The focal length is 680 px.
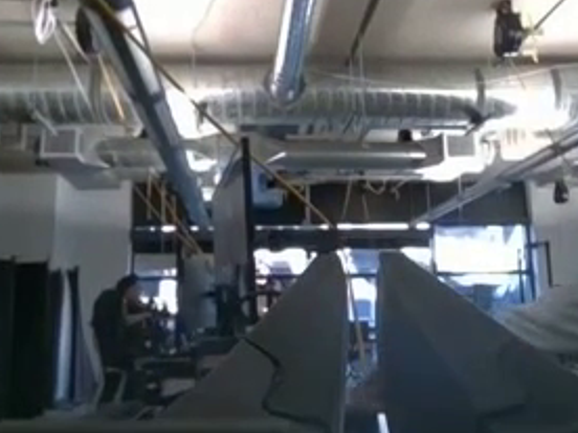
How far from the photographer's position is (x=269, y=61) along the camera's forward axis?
443.3 centimetres

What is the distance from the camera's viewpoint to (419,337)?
0.083 metres

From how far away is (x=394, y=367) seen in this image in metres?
0.094

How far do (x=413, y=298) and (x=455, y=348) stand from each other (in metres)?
0.015

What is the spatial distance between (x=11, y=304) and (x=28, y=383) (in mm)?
700

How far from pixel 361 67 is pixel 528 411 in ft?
14.995

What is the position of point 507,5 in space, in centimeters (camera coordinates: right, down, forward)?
(127.7, -123.3, 386.1)

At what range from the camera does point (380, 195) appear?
18.671 ft

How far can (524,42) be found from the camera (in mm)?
4114

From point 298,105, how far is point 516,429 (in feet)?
14.878

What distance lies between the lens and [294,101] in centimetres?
451.0

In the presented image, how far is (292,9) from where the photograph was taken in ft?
10.927

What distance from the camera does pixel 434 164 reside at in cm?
546.1

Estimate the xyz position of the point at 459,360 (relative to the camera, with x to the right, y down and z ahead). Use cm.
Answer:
(1.8, 1.5, 7.3)

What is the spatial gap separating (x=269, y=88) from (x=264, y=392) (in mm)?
4412

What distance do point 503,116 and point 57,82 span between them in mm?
2982

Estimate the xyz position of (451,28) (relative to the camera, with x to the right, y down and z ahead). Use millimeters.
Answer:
(1007, -1169, 4126)

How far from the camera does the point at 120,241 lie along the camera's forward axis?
576.1cm
